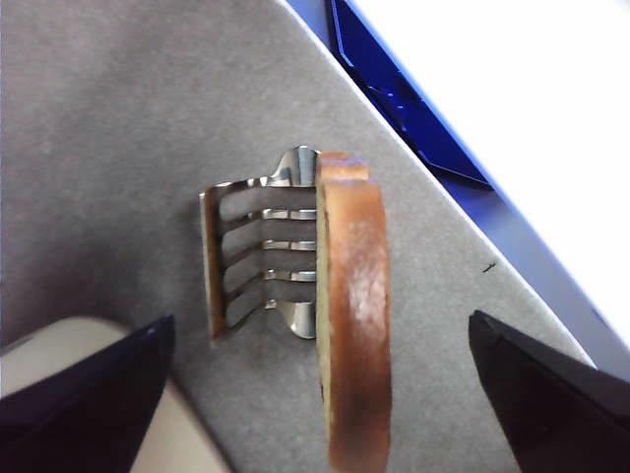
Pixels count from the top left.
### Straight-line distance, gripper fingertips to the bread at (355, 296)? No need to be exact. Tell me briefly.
17 millimetres, roughly.

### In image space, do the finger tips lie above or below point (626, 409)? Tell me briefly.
In the photo, the finger tips are above point (626, 409).

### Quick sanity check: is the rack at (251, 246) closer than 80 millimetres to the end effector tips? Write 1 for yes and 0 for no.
0

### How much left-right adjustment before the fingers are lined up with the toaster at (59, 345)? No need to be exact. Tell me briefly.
About 141 millimetres to the left, I think.

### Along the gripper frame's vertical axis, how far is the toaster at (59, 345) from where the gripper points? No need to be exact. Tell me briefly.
Shift 67 millimetres down.

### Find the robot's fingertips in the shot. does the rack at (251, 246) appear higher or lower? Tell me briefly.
The rack at (251, 246) is higher in the shot.

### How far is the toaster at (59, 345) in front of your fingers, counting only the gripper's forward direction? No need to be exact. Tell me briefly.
About 100 millimetres.

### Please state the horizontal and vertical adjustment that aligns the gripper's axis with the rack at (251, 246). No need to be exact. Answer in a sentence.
Move the gripper 44 millimetres to the left and 30 millimetres down.

